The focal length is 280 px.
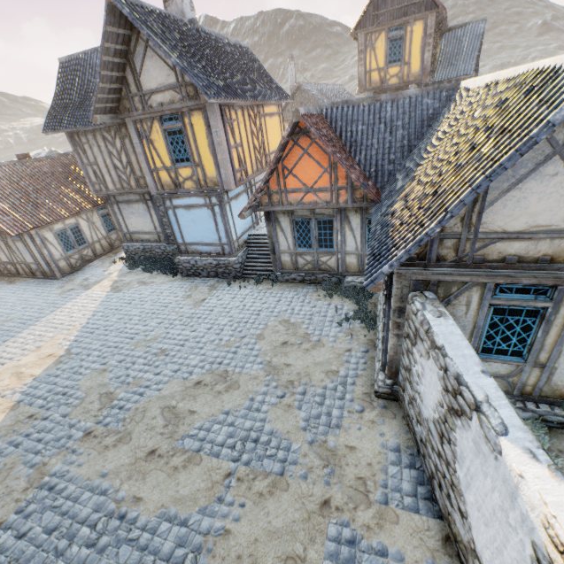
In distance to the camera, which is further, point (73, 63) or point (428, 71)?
point (428, 71)

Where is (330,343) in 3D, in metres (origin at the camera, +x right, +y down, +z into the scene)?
(1.52, 1.93, 8.82)

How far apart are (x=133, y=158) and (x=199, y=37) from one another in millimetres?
5725

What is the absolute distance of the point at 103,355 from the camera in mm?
9745

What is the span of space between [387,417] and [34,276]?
19817 mm

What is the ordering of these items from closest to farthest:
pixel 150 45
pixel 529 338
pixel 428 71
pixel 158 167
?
pixel 529 338
pixel 150 45
pixel 158 167
pixel 428 71

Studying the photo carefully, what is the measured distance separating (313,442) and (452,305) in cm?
411

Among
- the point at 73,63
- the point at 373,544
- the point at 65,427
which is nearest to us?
the point at 373,544

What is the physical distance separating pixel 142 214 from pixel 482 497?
657 inches

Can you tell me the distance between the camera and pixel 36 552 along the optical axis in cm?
517

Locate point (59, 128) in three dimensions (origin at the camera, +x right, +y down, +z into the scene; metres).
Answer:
(-10.06, -6.93, 12.82)

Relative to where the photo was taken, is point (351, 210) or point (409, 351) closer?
point (409, 351)

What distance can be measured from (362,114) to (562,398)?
9706 millimetres

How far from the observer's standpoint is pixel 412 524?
15.9 ft

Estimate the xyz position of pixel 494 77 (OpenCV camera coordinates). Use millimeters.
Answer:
(4633, -4455, 6177)

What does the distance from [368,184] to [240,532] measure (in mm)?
9052

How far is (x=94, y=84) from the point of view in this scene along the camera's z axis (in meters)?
12.8

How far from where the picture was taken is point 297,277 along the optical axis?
12.1m

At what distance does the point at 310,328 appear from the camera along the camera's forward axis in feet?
31.5

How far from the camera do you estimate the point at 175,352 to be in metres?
9.38

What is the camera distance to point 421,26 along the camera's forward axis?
1549 cm

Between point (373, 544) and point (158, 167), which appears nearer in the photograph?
point (373, 544)

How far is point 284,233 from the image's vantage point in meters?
11.4
